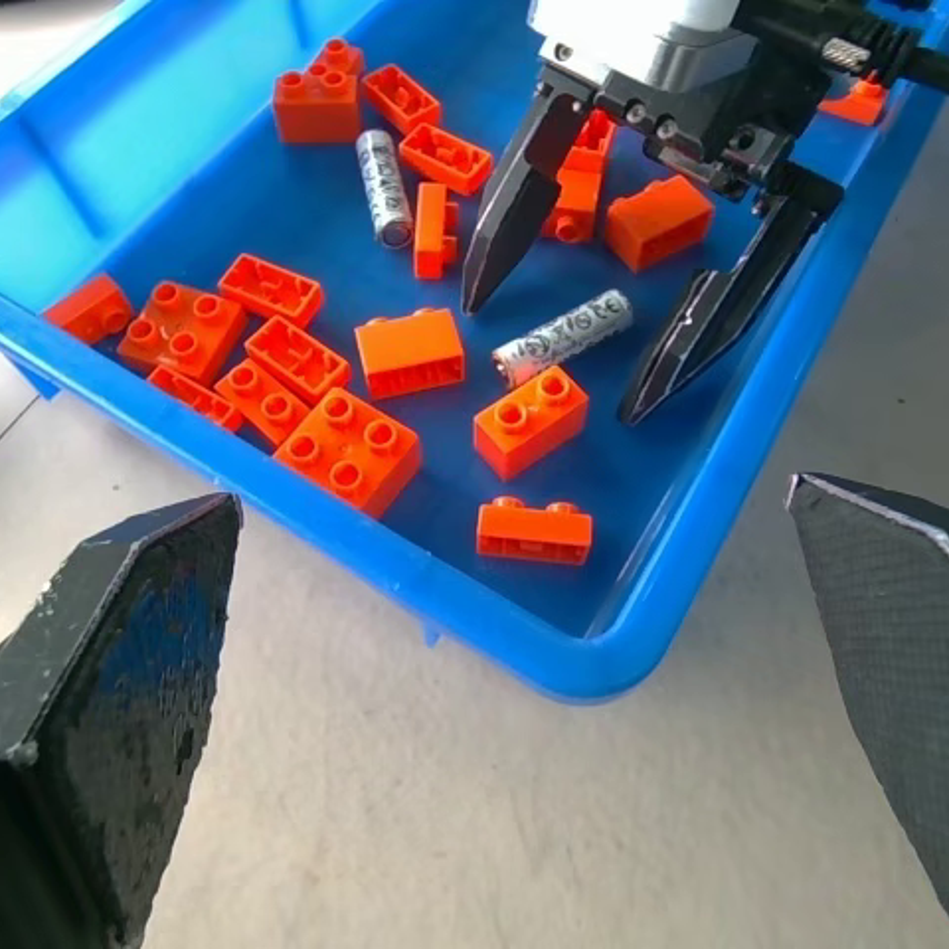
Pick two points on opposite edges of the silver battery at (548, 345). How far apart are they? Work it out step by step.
Real size ≈ 4.5 cm
Endpoints: (500, 371), (630, 302)
Apparent size = √((630 - 500)² + (371 - 302)²) = 147 px
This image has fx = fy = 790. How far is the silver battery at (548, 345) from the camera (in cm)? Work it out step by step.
Distance from the camera = focal length × real size / apparent size = 790 × 4.5 / 147 = 24.2 cm
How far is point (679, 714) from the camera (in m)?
0.20
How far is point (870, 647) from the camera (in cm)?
8.2
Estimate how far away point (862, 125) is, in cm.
27.3
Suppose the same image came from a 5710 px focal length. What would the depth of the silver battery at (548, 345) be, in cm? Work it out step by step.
Distance from the camera = focal length × real size / apparent size = 5710 × 4.5 / 147 = 174.8 cm
